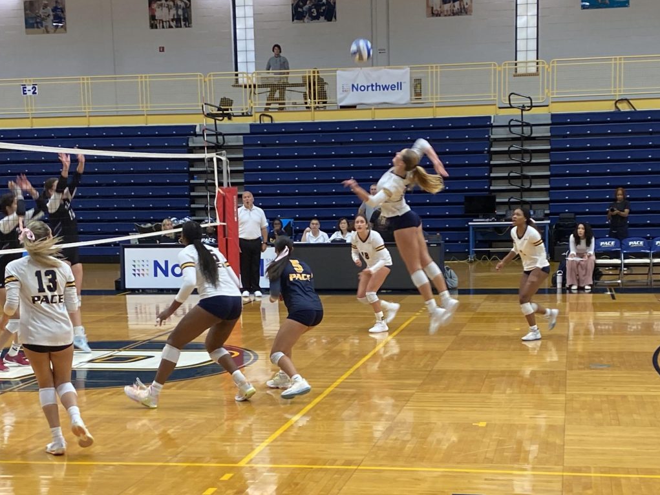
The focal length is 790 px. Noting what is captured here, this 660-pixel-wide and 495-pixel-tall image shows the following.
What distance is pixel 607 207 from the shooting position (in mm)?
19588

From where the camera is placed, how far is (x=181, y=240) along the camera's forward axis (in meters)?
7.00

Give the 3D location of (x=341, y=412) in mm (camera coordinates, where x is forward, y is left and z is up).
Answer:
(6715, -98, -1391)

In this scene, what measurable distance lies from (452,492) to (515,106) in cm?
1692

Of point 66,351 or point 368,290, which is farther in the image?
point 368,290

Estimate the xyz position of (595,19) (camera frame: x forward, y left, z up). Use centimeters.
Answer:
(2225, -746, 641)

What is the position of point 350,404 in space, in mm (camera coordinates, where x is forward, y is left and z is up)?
(6988, -181, -1375)

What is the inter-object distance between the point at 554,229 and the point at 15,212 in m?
13.4

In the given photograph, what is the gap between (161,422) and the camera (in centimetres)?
655

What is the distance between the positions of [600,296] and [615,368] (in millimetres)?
5903

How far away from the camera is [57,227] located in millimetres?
9325

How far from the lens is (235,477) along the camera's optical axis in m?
5.13

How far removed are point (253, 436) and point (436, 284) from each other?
3.01 meters

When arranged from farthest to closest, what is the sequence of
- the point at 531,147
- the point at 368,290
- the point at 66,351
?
the point at 531,147 → the point at 368,290 → the point at 66,351

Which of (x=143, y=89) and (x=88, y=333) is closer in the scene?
(x=88, y=333)

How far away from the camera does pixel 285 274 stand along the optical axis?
7.26m

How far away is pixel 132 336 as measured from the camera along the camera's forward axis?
10.8 meters

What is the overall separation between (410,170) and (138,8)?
19.2 meters

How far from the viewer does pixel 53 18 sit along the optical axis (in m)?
24.5

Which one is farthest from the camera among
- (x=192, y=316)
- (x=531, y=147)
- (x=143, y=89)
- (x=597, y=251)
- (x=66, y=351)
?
(x=143, y=89)

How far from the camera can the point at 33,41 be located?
24.6m

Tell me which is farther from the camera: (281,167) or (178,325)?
(281,167)

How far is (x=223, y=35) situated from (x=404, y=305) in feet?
45.0
